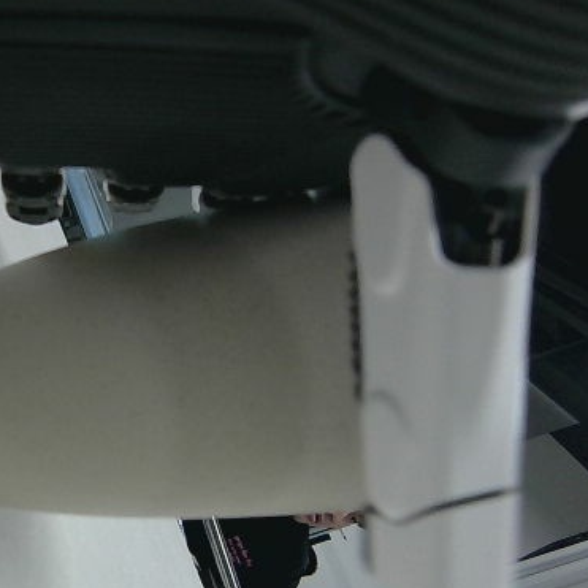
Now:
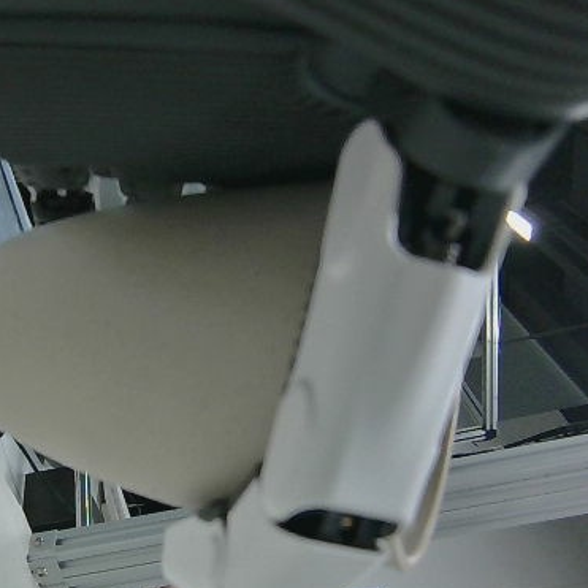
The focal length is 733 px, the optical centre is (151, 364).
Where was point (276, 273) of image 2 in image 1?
moved
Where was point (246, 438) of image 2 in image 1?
moved
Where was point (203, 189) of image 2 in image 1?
moved
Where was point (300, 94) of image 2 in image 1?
on the gripper
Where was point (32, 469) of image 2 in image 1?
hidden
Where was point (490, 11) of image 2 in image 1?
on the gripper
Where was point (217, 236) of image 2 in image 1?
moved
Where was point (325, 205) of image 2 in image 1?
on the gripper
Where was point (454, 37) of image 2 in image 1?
on the gripper
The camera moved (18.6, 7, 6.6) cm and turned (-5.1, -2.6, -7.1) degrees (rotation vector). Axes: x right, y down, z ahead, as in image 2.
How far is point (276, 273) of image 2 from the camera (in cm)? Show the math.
Same point in image 1: it moved, so can't triangulate
Estimated depth: about 10.5 cm
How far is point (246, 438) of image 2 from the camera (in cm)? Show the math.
Same point in image 1: it moved, so can't triangulate
Estimated depth: about 10.6 cm
